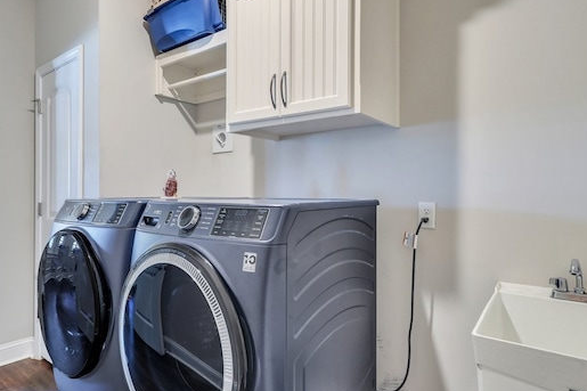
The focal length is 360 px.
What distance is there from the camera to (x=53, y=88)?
2.51 meters

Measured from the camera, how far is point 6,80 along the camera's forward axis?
253 cm

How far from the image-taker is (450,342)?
4.78ft

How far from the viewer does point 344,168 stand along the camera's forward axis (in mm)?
1781

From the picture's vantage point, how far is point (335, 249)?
1280mm

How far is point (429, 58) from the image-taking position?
1.54m

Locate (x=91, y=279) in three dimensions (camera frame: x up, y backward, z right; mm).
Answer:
(-325, -1393, -773)

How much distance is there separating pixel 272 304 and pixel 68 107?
2130 millimetres

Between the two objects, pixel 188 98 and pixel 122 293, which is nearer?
pixel 122 293

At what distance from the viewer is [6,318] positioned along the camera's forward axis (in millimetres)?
2490

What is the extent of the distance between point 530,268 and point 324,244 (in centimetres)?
77

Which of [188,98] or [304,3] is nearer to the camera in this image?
[304,3]

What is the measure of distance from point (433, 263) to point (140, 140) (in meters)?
1.83

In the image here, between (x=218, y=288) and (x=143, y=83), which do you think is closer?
(x=218, y=288)

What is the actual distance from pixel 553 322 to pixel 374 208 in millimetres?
745

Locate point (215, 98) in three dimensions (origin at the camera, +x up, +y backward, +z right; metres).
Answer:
(0.63, -2.39, -0.50)

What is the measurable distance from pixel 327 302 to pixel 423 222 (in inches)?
23.3

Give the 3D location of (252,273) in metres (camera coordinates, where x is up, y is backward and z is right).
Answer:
(-0.22, -1.00, -0.11)

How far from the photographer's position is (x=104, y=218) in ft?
4.92

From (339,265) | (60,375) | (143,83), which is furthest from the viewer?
(143,83)

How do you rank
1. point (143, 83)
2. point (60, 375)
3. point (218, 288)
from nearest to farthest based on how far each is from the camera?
point (218, 288), point (60, 375), point (143, 83)

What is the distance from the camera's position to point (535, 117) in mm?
1305

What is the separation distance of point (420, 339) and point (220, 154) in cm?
158
